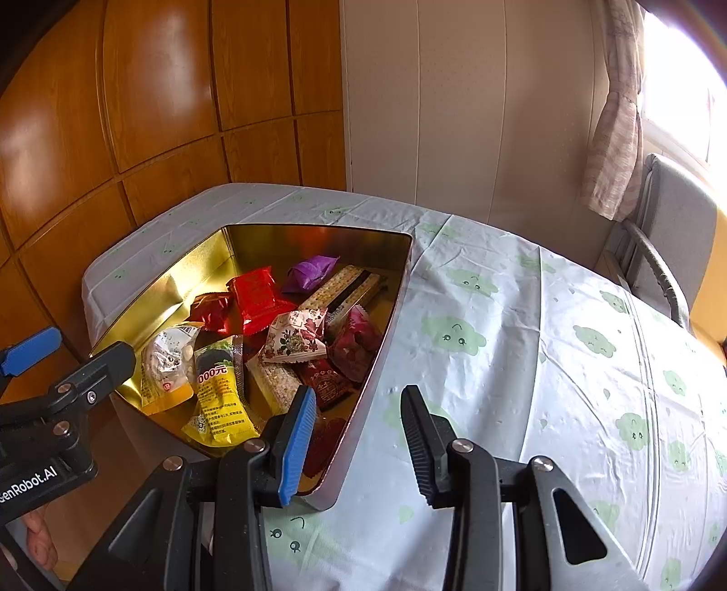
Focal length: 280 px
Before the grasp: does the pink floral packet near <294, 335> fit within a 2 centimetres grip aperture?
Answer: No
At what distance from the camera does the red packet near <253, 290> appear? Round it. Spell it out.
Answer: Twenty-nine centimetres
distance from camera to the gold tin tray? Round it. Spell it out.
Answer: Thirty-eight centimetres
